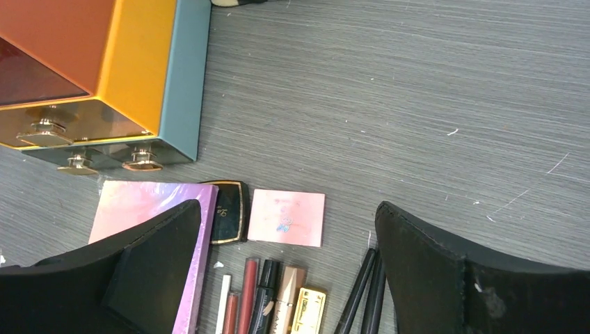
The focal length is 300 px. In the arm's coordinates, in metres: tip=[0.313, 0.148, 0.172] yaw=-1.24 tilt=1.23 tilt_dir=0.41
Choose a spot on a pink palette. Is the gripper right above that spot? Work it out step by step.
Pink palette: pixel (287, 211)
Where the gripper would land: (317, 241)
Offset right in the image ≈ -0.029 m
Offset up in the image ≈ 0.030 m
Image right, in the arm's axes = (cos(yaw), sin(yaw)) = (cos(-1.24), sin(-1.24)) = (0.325, -0.946)
Image up, in the arm's axes = (-sin(yaw), cos(yaw)) = (0.946, 0.325)
Move = offset right × image right + offset up × image up = -0.029 × (0.325, -0.946) + 0.030 × (0.946, 0.325) = (0.019, 0.037) m
New position = tip + move = (0.313, 0.148) + (0.019, 0.037) = (0.332, 0.185) m
Length of the move = √(0.019² + 0.037²) = 0.042 m
Lined up (within 0.02 m)? 0.042 ≥ 0.02, so no
